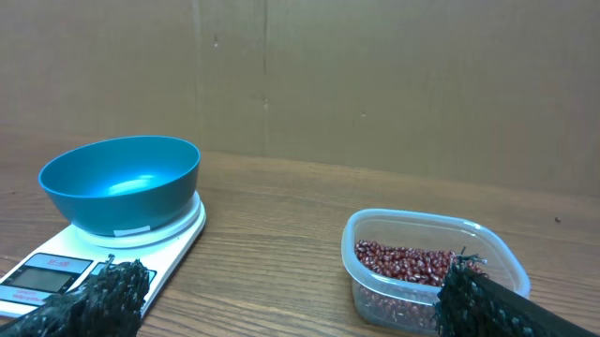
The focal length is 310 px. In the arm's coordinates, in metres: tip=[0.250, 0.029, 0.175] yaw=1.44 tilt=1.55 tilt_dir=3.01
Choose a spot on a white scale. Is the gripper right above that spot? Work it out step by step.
White scale: pixel (69, 258)
Going straight down, the gripper lands: below the image
Gap right in the image ≈ -0.235 m
Gap up in the image ≈ 0.175 m
Image right, in the arm's axes = (cos(yaw), sin(yaw)) = (cos(1.44), sin(1.44)) = (0.130, 0.991)
Image up, in the arm's axes = (-sin(yaw), cos(yaw)) = (-0.991, 0.130)
Move = gap right · image right + gap up · image up = -0.235 · (0.130, 0.991) + 0.175 · (-0.991, 0.130) = (-0.204, -0.210) m
Goal = tip + move = (0.250, 0.029) + (-0.204, -0.210) = (0.046, -0.181) m
Distance to move = √((-0.204)² + (-0.210)²) = 0.293 m
Lined up (within 0.02 m)? 0.293 ≥ 0.02, so no
